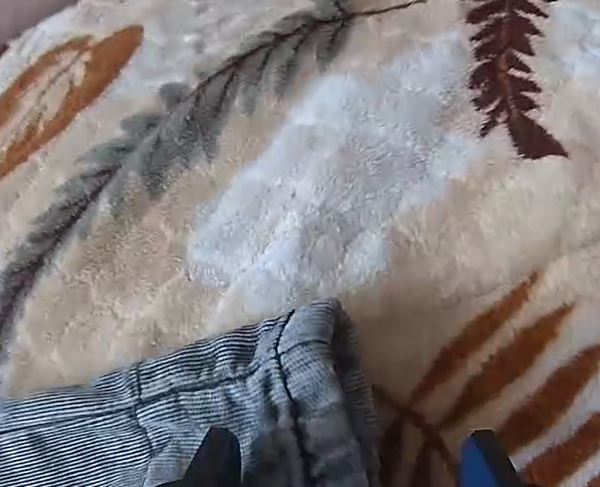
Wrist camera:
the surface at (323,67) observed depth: 205 mm
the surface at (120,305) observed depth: 171 mm
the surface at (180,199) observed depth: 187 mm
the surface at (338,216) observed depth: 167 mm
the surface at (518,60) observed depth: 191 mm
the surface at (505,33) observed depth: 200 mm
